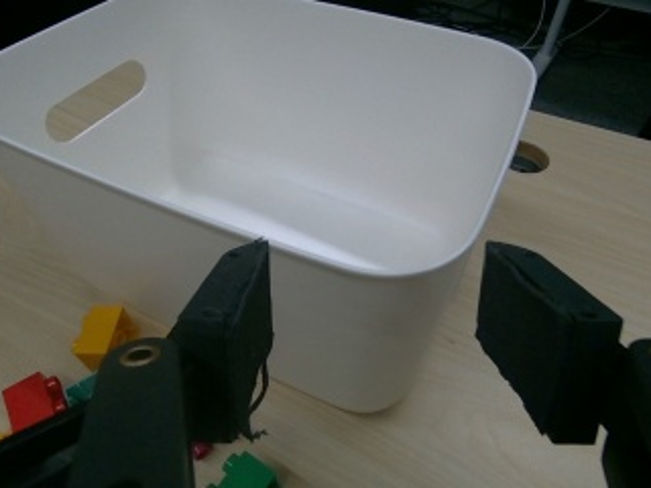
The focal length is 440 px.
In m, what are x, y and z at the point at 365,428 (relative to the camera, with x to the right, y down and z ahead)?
(0.023, 0.104, 0.249)

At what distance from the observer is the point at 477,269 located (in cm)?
32.0

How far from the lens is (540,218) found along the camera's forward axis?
0.353m

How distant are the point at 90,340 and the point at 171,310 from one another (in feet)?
0.160

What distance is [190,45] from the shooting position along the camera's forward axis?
327 mm

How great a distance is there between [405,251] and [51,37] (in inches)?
10.16

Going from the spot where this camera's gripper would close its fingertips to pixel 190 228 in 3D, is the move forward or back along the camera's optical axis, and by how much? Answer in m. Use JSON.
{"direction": "forward", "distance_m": 0.051}

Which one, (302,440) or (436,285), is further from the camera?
(302,440)

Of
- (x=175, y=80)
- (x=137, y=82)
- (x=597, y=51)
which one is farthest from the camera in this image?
(x=597, y=51)

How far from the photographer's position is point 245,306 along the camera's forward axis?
0.248 ft

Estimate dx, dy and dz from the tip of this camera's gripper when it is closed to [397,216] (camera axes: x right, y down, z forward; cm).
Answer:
(4.5, -2.8, 23.4)

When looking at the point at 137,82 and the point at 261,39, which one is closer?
the point at 261,39

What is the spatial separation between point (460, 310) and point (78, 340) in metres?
0.237

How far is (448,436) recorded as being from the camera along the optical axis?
245mm

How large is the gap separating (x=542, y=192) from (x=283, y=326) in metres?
0.284

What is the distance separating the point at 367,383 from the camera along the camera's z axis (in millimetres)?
207

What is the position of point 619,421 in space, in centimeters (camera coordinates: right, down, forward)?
(4.5, 2.7, 6.6)

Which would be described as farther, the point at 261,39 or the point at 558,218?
the point at 558,218

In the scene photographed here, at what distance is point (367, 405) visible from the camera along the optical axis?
233 millimetres

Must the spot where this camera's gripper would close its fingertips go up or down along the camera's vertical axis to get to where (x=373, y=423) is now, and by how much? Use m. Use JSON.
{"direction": "down", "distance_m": 0.096}

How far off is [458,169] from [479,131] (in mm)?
31

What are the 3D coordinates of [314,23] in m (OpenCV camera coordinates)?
(-0.007, -0.142, 0.284)

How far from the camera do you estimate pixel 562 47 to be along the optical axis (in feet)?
6.433

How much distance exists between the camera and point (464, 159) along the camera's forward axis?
0.934 feet

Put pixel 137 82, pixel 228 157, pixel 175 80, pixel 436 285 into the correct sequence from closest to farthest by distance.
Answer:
pixel 436 285 → pixel 175 80 → pixel 228 157 → pixel 137 82

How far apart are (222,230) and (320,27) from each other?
194 mm

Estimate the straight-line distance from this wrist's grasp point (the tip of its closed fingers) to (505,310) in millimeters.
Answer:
37
